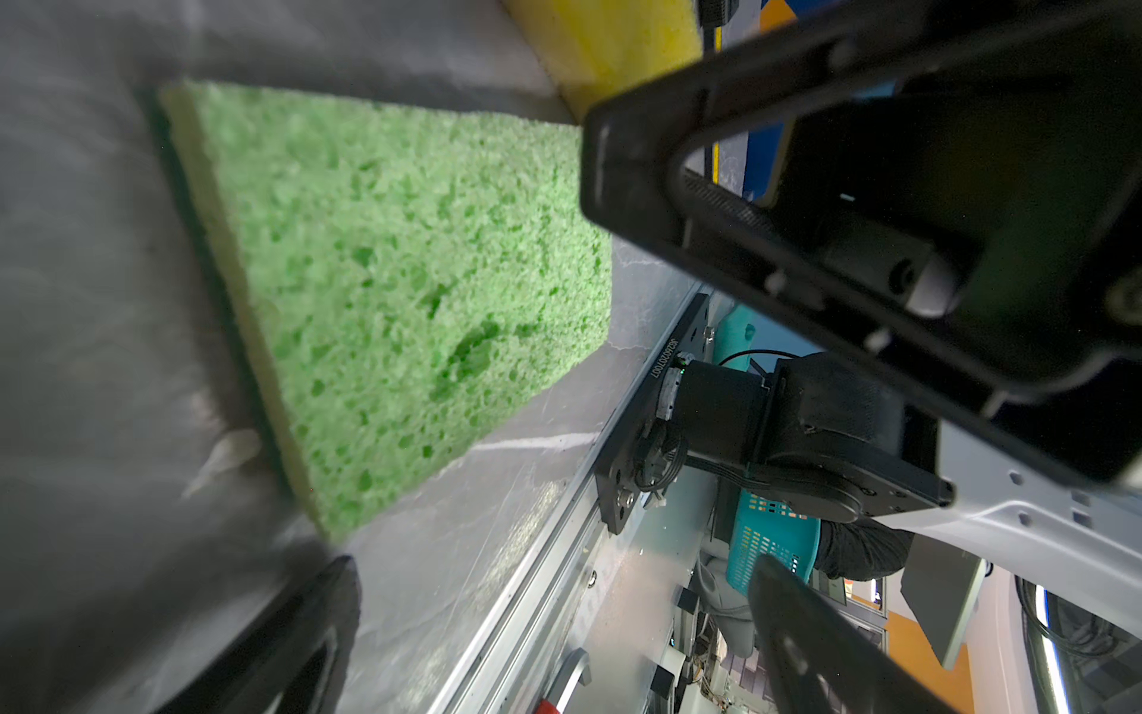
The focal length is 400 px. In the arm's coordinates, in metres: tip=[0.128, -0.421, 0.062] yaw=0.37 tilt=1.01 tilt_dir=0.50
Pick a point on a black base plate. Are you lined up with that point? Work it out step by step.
Black base plate: at (620, 494)
Spot straight below the gripper: (415, 503)
Gap right in the picture: about 0.136 m
Gap up in the picture: about -0.085 m (measured in the arm's xy plane; from this camera angle, the point appears above the landing spot)
Picture right, in the arm's axes = (cos(yaw), sin(yaw)) = (cos(0.37), sin(0.37)) = (0.932, 0.362)
Picture up, in the arm's axes = (-sin(yaw), cos(yaw)) = (-0.362, 0.932)
Move = gap right * picture right + gap up * picture up = 0.136 * (0.932, 0.362) + (-0.085) * (-0.362, 0.932) = (0.158, -0.030) m
Target = tip + move = (0.128, -0.421) + (0.158, -0.030) = (0.286, -0.451) m
Length of the move = sqrt(0.158^2 + (-0.030)^2) = 0.161 m
Lined up (within 0.02 m)? 0.161 >= 0.02, so no
